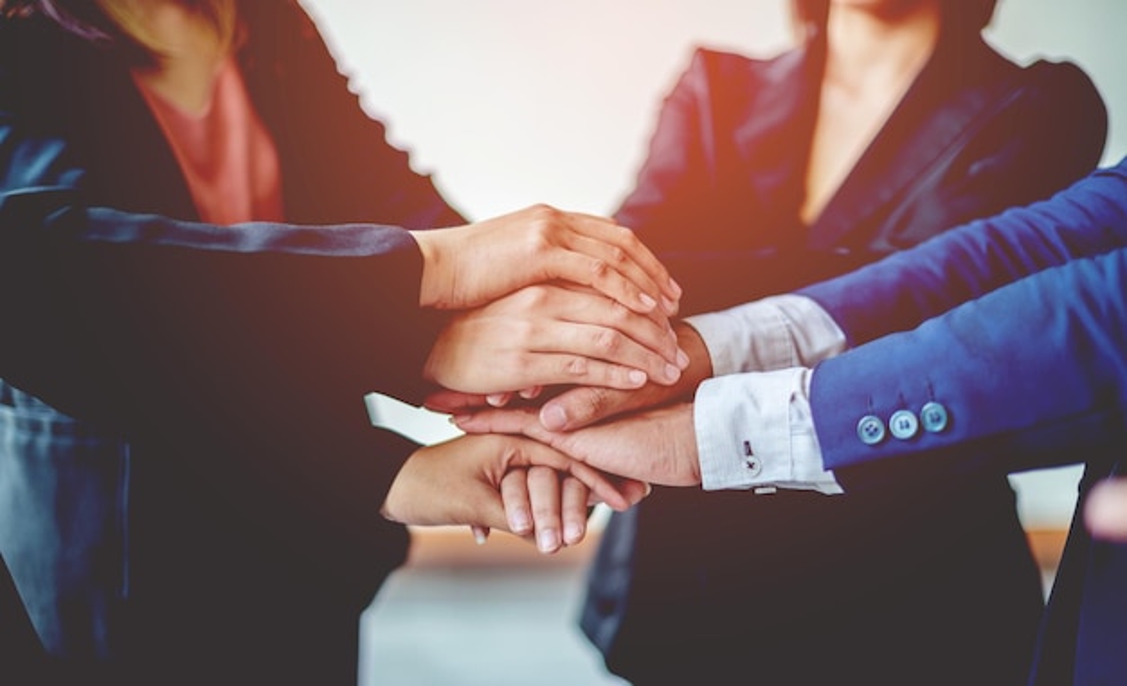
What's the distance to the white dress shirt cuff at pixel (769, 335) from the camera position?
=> Roughly 72.9 centimeters.
